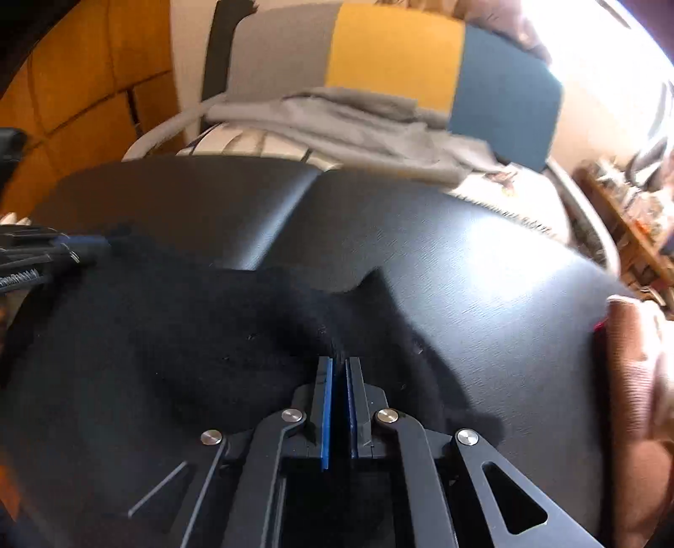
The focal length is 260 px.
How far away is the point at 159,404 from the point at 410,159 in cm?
57.1

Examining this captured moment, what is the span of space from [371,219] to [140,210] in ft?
0.917

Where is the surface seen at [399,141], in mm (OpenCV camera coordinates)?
(151, -359, 515)

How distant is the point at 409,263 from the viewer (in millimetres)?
210

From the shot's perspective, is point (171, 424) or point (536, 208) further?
point (536, 208)

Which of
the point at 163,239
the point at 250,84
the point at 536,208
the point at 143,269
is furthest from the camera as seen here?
the point at 250,84

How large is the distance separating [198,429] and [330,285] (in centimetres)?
13.3

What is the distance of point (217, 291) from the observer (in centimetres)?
16.3

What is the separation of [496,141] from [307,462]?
0.872 metres

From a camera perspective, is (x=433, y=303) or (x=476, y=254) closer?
(x=433, y=303)

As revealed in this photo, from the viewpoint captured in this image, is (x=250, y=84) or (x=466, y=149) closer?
(x=466, y=149)

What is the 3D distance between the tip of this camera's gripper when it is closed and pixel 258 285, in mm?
75

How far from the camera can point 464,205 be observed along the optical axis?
0.275 meters

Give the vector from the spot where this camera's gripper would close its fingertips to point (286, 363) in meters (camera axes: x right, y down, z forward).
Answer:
(-0.028, 0.001, 0.009)

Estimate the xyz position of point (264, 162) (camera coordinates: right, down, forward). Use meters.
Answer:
(-0.093, -0.176, 0.303)

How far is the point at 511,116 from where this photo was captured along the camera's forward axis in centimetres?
50.2

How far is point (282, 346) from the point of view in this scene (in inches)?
5.62

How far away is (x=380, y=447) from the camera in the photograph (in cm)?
6.9

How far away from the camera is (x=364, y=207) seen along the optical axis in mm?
251

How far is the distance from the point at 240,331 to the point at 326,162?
1.558ft

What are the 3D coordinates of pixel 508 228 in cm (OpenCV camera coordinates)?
(21.5, -8.3, 26.1)

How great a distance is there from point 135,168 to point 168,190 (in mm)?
174

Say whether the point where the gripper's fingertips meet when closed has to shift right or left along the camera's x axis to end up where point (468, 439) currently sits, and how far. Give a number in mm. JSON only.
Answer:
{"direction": "right", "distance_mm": 41}

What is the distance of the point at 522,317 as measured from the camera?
7.35 inches

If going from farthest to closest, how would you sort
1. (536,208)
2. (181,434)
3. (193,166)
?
1. (536,208)
2. (193,166)
3. (181,434)

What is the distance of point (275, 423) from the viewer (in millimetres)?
75

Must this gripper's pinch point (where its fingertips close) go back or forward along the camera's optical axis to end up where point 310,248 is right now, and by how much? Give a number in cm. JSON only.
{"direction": "forward", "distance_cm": 8.4}
